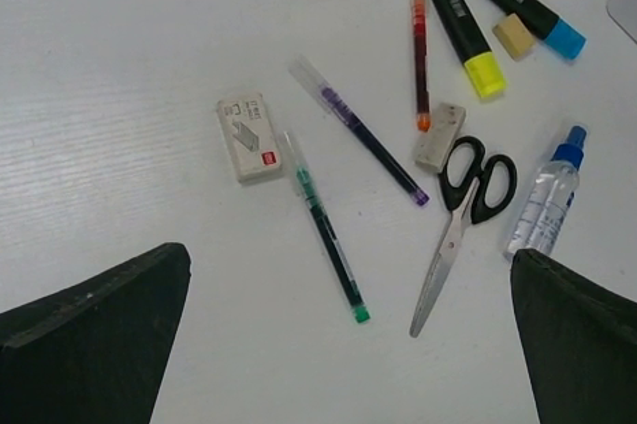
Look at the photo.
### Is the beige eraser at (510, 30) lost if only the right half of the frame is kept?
No

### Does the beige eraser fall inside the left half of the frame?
No

